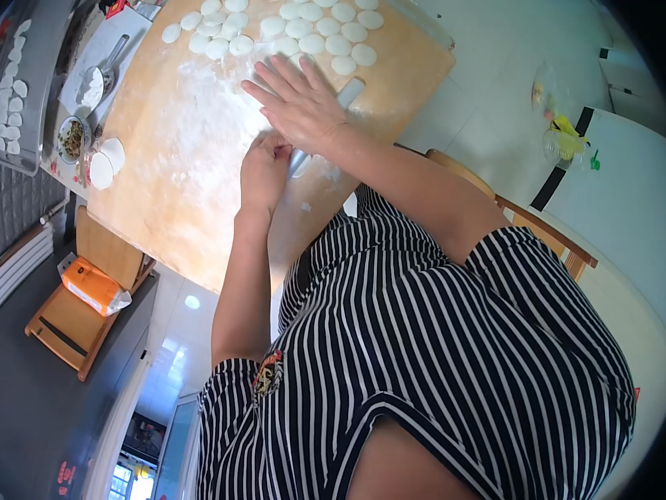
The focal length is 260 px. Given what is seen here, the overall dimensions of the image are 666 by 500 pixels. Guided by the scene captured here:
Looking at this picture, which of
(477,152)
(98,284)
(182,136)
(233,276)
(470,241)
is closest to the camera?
(470,241)

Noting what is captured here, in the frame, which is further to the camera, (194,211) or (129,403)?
(129,403)

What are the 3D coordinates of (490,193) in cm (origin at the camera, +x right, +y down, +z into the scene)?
(62.8, -22.5, 85.7)

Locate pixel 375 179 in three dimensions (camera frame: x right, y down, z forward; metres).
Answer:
(0.057, -0.091, 0.323)

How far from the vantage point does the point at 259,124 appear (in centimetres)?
37.9

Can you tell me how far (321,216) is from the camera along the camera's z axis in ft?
1.561

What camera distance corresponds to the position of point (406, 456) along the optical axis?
119 mm

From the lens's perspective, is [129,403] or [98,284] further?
[129,403]

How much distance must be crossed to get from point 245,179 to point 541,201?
6.162ft

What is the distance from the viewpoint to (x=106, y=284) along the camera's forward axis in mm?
845

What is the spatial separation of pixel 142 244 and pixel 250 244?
360 mm

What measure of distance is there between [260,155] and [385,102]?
234mm

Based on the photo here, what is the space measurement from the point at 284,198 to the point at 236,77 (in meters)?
0.239

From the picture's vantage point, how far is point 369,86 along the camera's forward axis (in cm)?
36.4

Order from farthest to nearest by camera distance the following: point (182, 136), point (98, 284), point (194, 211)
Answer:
point (98, 284)
point (194, 211)
point (182, 136)

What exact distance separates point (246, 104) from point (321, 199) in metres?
0.217

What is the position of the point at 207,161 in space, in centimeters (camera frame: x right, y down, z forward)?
(-22.3, -16.3, 40.0)

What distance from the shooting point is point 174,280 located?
58.60 inches

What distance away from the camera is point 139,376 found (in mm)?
1577

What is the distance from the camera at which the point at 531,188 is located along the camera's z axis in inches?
51.58

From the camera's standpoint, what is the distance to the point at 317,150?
0.357 m

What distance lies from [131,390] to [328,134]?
2419 millimetres
